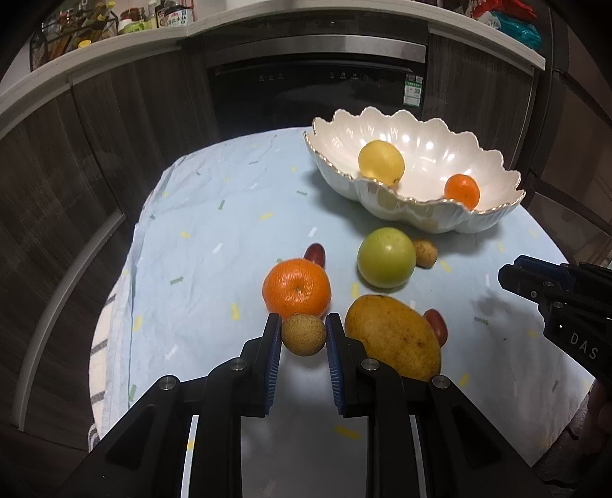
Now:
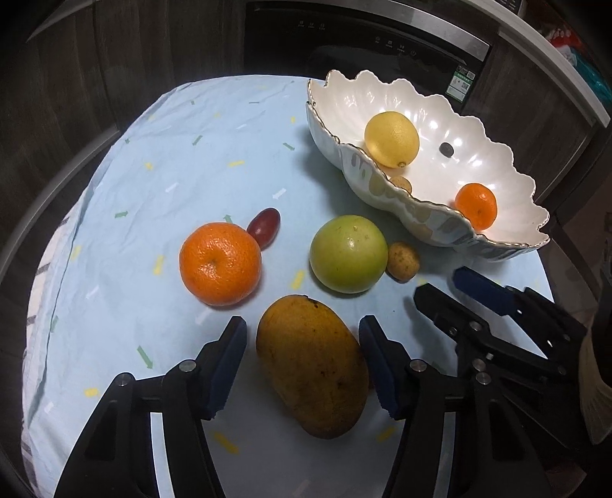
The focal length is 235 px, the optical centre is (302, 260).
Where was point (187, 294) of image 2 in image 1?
hidden
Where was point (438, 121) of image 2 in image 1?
[408, 134]
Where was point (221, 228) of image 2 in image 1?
[295, 261]
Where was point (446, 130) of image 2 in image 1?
[417, 139]
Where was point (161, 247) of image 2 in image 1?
[231, 297]
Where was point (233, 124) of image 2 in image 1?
[245, 185]
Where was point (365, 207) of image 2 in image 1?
[381, 222]
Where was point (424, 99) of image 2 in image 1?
[391, 118]
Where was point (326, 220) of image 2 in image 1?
[359, 240]
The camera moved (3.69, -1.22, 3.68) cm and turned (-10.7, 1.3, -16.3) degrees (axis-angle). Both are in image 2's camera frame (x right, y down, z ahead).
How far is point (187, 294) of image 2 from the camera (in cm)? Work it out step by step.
In image 1: hidden, so can't triangulate
Depth by eye ≈ 13.3 cm
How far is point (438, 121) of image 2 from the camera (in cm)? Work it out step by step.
In image 1: (408, 134)
Lens distortion: too large to triangulate
Depth by eye ≈ 24.8 cm
